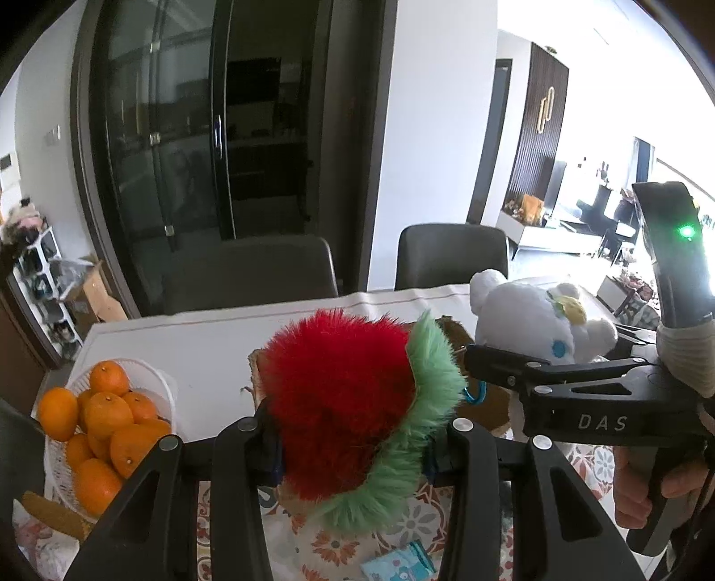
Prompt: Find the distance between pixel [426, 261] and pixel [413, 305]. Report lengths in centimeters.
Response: 14.3 cm

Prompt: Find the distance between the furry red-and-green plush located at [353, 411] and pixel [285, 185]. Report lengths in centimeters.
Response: 214.8 cm

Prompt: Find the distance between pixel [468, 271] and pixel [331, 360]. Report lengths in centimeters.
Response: 68.6 cm

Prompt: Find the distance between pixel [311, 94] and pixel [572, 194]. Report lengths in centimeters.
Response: 323.1 cm

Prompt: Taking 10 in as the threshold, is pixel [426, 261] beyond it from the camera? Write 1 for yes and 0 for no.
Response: 1

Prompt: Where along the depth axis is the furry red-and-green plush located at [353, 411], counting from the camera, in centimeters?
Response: 7.6 cm

